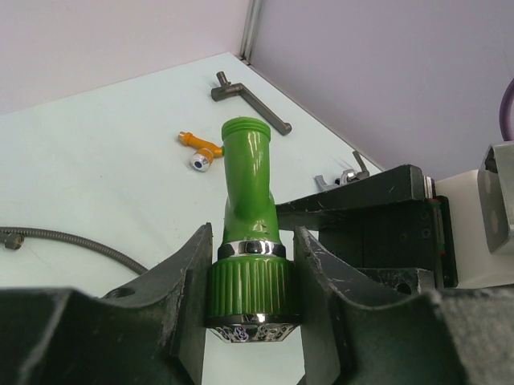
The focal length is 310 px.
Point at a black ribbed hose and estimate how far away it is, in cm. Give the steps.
Location: (30, 233)
Edge pixels: (18, 227), (140, 264)
Size in pixels = √((140 − 18)² + (264 − 227)²) = 127 px
True size ≈ 18.9 cm
Depth = focal length × true size / size in pixels = 310 × 18.9 / 127 = 46.1 cm
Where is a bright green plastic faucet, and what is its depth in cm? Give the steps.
Location: (252, 290)
Edge pixels: (253, 119), (253, 341)
Size in pixels = 341 − 119 = 222 px
True size ≈ 8.3 cm
Depth = focal length × true size / size in pixels = 310 × 8.3 / 222 = 11.6 cm
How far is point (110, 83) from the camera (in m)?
0.713
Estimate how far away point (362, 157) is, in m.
0.764
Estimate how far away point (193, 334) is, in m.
0.050
